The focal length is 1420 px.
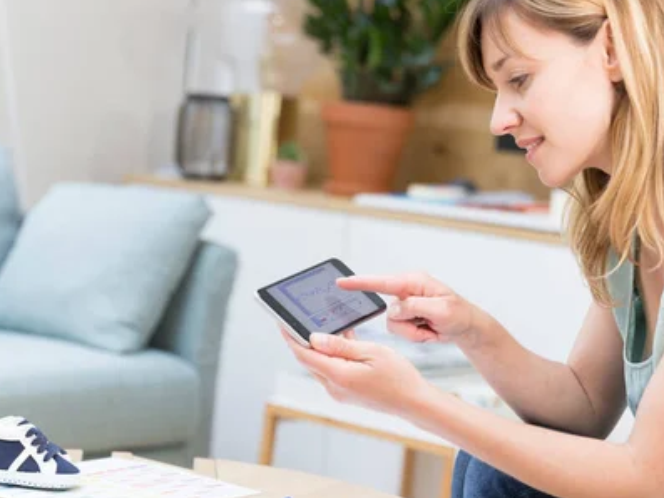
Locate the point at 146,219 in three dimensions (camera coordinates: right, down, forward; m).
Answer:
(-0.37, -0.06, 2.88)

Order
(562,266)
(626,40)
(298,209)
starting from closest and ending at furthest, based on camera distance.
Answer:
(626,40)
(562,266)
(298,209)

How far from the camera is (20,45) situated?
12.0 ft

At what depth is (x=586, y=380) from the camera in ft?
5.91

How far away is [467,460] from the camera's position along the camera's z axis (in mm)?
1663

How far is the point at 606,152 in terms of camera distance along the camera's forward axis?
5.14 ft

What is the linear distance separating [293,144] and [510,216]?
3.06ft

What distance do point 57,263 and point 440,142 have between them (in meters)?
1.17

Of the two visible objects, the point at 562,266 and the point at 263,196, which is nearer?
the point at 562,266

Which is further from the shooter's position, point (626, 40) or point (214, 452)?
point (214, 452)

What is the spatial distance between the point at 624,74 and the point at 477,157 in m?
2.10

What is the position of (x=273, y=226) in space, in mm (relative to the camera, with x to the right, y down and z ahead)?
(-140, -54, 3413)

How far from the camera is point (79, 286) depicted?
112 inches

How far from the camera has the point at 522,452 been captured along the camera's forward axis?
1430 mm

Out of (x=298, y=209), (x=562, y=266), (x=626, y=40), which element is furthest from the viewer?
(x=298, y=209)

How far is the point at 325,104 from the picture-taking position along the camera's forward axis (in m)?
3.57

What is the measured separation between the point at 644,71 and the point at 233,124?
2405 mm

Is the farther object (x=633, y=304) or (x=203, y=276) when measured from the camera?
(x=203, y=276)

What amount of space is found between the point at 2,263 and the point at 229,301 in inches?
19.4

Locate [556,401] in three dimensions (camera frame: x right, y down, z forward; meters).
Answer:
(0.28, 0.19, 1.78)

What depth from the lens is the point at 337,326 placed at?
158 cm

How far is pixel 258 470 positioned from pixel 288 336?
1.10ft

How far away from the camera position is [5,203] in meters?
3.05
